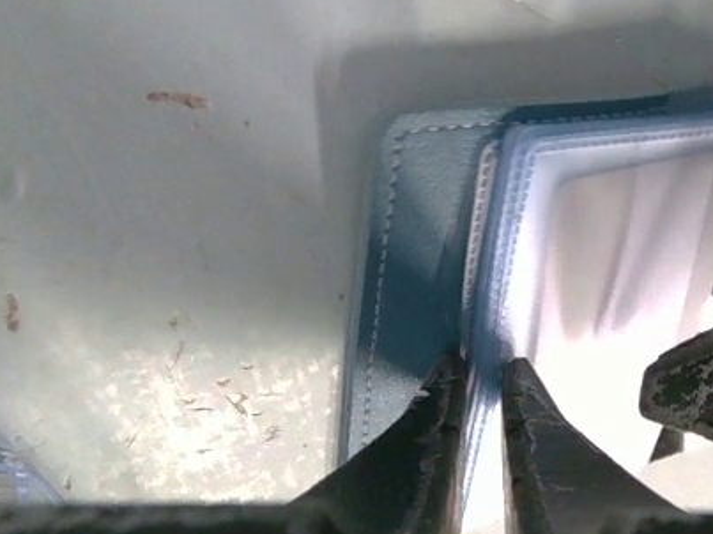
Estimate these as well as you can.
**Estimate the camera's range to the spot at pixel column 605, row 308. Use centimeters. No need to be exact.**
Measured from the camera, the spot at pixel column 605, row 308 is 15 cm away.

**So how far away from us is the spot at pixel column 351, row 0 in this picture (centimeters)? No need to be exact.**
From the viewpoint of this photo, the spot at pixel column 351, row 0 is 11 cm away.

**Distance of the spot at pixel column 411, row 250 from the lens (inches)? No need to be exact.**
In camera coordinates, the spot at pixel column 411, row 250 has a depth of 5 in.

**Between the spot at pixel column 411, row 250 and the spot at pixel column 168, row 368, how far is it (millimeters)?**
A string stretched from the spot at pixel column 168, row 368 to the spot at pixel column 411, row 250 would measure 44 mm.

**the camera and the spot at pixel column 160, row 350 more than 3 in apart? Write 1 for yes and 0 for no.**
1

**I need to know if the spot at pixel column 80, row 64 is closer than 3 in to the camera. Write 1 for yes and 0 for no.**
0

